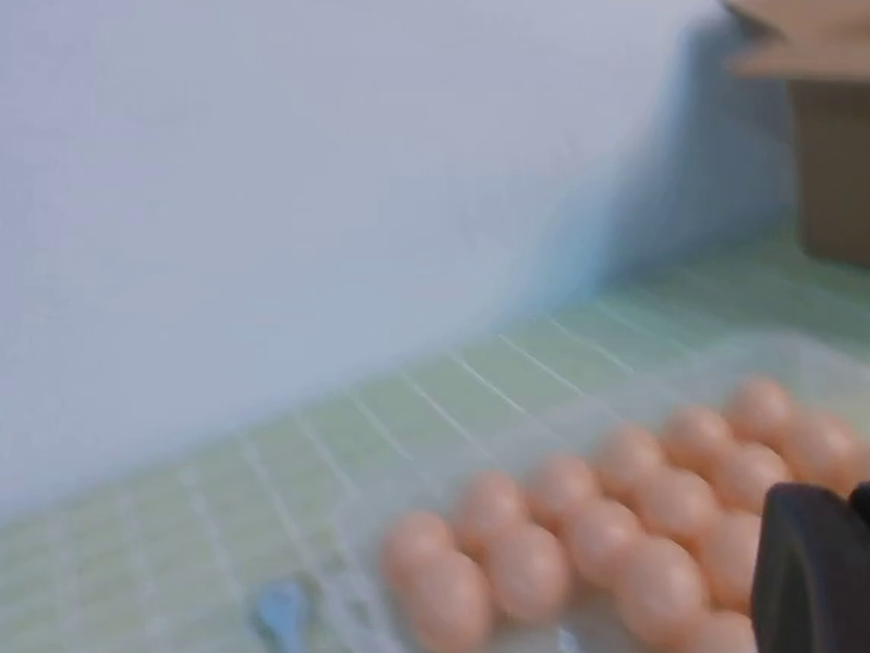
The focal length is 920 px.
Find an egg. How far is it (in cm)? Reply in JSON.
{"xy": [447, 597], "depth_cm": 46.2}
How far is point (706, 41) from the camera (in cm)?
85.8
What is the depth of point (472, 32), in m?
0.741
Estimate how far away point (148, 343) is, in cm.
70.5
